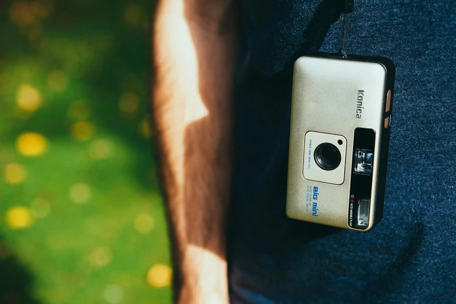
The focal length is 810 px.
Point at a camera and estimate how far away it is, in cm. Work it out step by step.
Location: (339, 139)
Edge pixels: (335, 226), (347, 57)
Size in the image = √((347 − 335)² + (226 − 57)²) = 169 px
Real size ≈ 11.6 cm
Depth = focal length × real size / size in the image = 810 × 11.6 / 169 = 55.6 cm
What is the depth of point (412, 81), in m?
0.549
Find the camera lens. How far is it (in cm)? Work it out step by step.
Location: (327, 156)
Edge pixels: (318, 145), (335, 167)
Size in the image = √((335 − 318)² + (167 − 145)²) = 28 px
Real size ≈ 2.0 cm
Depth = focal length × real size / size in the image = 810 × 2.0 / 28 = 57.9 cm
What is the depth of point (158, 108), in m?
0.712
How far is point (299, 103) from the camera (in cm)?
56.4
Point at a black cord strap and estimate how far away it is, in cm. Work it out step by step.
Location: (344, 35)
Edge pixels: (343, 57), (346, 12)
Size in the image = √((346 − 343)² + (57 − 12)²) = 45 px
Real size ≈ 3.0 cm
Depth = focal length × real size / size in the image = 810 × 3.0 / 45 = 54.0 cm
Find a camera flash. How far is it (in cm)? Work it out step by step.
Location: (363, 212)
Edge pixels: (362, 227), (364, 198)
Size in the image = √((364 − 362)² + (227 − 198)²) = 29 px
Real size ≈ 2.0 cm
Depth = focal length × real size / size in the image = 810 × 2.0 / 29 = 55.9 cm
